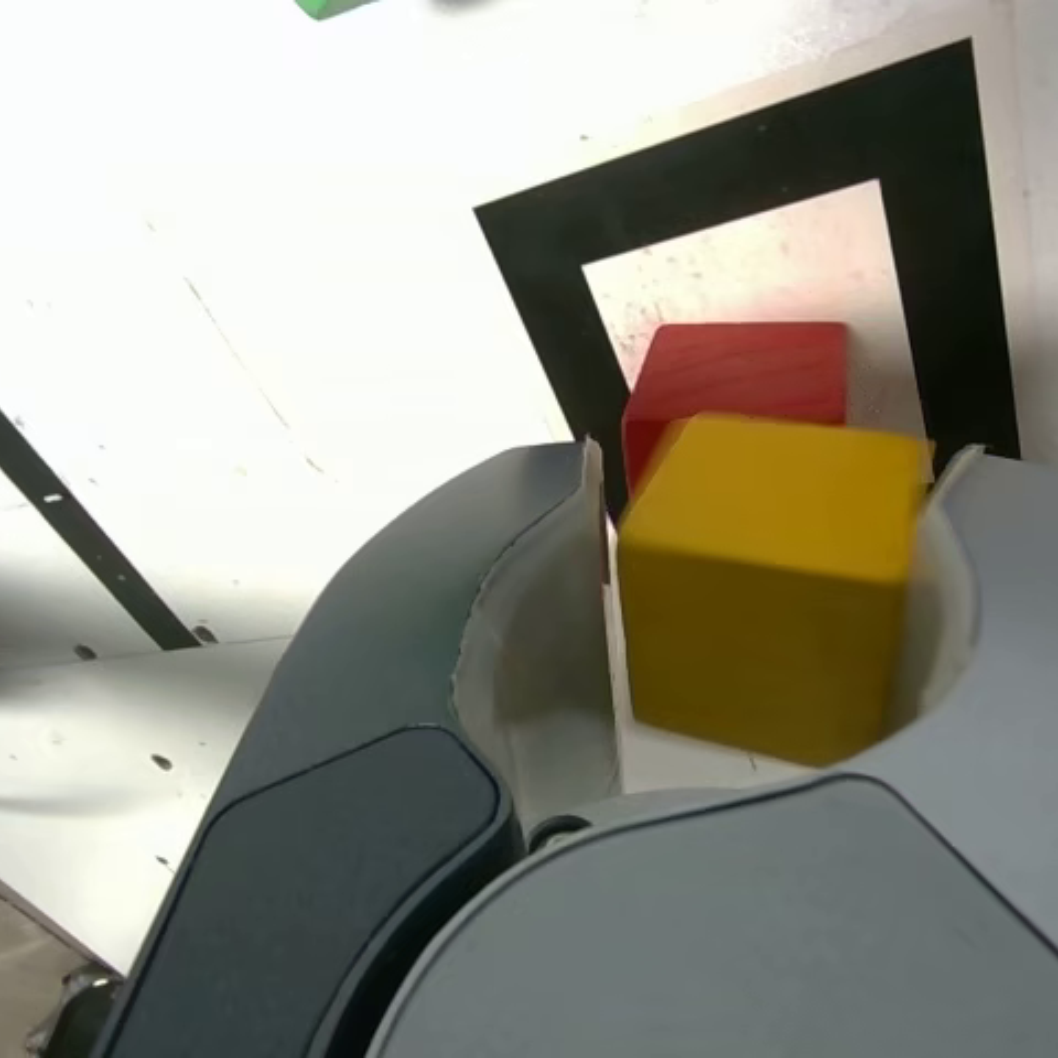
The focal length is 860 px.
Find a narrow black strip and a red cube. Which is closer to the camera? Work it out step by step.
Narrow black strip: pixel (162, 629), depth ≈ 30.4 cm
Red cube: pixel (743, 369), depth ≈ 16.7 cm
Compare the depths: 16.7 < 30.4
Closer: red cube
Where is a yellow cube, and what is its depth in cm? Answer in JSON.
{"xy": [739, 605], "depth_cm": 11.2}
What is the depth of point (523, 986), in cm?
5.3
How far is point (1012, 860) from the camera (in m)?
0.056
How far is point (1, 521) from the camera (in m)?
0.287
